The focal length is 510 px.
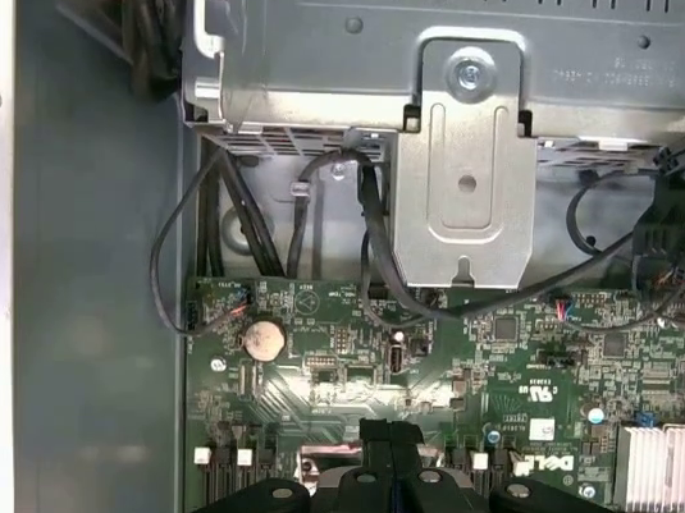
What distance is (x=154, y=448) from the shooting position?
0.759 ft

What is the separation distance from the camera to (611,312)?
26.1 cm

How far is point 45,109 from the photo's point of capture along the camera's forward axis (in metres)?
0.14

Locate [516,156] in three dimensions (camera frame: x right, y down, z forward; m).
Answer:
(0.060, -0.035, 0.173)

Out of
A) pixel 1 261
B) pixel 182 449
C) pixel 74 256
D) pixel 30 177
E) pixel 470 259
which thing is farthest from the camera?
pixel 182 449

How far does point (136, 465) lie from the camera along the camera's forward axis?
0.690ft

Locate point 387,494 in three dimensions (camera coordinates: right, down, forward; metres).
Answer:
(0.009, 0.050, 0.106)

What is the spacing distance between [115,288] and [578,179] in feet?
0.77

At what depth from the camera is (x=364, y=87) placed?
0.564 feet

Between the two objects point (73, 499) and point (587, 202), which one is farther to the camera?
point (587, 202)

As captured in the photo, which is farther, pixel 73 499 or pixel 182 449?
pixel 182 449

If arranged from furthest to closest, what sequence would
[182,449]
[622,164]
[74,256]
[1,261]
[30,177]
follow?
1. [182,449]
2. [622,164]
3. [74,256]
4. [30,177]
5. [1,261]

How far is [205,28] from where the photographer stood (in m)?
0.11

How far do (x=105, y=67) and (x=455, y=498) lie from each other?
0.539ft

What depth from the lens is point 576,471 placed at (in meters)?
0.27

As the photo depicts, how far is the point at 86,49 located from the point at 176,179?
93 mm

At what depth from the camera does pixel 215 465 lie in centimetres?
25.8

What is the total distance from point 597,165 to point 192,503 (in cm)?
27.0

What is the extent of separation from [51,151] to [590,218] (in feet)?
0.83

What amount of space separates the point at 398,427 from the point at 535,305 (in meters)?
0.14

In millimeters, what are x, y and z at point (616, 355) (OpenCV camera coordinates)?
(145, 52, 262)

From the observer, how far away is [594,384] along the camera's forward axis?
264 millimetres

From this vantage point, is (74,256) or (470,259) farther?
(470,259)
